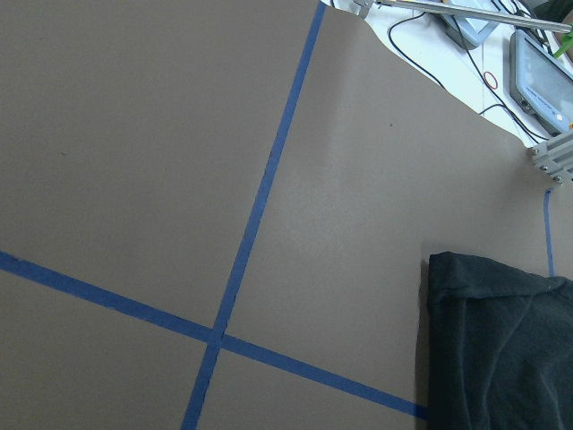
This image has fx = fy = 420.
Input: pixel (x=397, y=214) or pixel (x=104, y=251) nearer to camera
Output: pixel (x=104, y=251)
Input: Which is further into the scene, pixel (x=357, y=70) or pixel (x=222, y=411)?
Output: pixel (x=357, y=70)
Input: From this vantage point, how far off is pixel (x=490, y=402) in m?
Output: 0.384
Input: Which of these two is further from the camera: pixel (x=15, y=291), pixel (x=544, y=247)?
Output: pixel (x=544, y=247)
Input: Distance, pixel (x=490, y=402) to pixel (x=397, y=214) in m?
Output: 0.194
Input: Measure how far pixel (x=222, y=411) and pixel (x=15, y=291) are from each other. Give it in m.
Output: 0.148
Input: Report the point-to-point distance between pixel (x=104, y=251) and pixel (x=357, y=70). Give it in m.
Output: 0.339
